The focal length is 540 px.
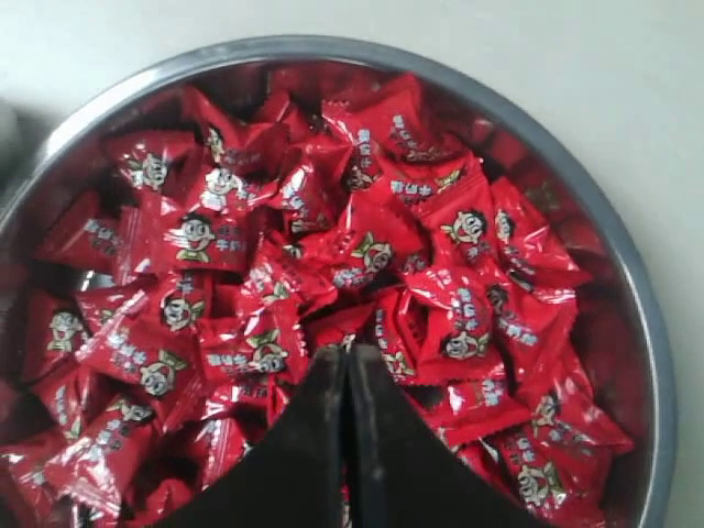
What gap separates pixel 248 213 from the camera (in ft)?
0.634

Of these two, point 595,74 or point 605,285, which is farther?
point 595,74

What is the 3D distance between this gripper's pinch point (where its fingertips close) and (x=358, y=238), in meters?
0.070

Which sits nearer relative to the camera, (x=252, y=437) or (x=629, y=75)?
(x=252, y=437)

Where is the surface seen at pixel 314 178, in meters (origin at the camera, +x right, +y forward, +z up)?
(-0.013, 0.190, 0.022)

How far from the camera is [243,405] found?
18.9cm

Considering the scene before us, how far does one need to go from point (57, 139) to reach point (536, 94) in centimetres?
17.4

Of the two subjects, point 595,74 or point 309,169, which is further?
point 595,74

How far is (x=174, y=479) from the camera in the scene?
0.179 metres

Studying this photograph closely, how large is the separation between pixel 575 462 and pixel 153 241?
0.156 meters

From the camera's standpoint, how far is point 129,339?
18.1 centimetres

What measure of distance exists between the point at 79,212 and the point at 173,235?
0.041 meters

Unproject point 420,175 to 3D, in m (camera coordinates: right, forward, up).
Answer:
(0.025, 0.193, 0.023)

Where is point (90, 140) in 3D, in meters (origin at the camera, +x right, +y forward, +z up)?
(-0.087, 0.184, 0.034)

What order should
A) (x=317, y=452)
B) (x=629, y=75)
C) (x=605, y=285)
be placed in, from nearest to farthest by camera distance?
(x=317, y=452)
(x=605, y=285)
(x=629, y=75)

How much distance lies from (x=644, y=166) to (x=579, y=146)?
2.5 centimetres

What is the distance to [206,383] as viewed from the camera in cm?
18.8

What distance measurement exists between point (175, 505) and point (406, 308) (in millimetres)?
96

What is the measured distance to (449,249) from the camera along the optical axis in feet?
0.616

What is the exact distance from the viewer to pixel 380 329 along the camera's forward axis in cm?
18.8

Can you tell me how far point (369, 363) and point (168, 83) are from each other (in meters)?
0.126

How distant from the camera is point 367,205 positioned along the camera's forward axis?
0.184 meters

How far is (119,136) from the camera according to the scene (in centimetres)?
18.9

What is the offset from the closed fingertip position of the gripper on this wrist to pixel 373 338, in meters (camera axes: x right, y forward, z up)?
(0.009, 0.069, -0.002)

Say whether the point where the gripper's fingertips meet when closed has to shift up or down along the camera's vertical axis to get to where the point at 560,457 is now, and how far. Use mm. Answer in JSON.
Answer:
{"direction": "down", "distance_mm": 38}

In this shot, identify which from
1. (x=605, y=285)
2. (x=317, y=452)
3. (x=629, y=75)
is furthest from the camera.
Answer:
(x=629, y=75)

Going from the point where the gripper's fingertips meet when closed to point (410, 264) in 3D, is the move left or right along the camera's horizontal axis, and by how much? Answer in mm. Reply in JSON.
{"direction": "right", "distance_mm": 22}
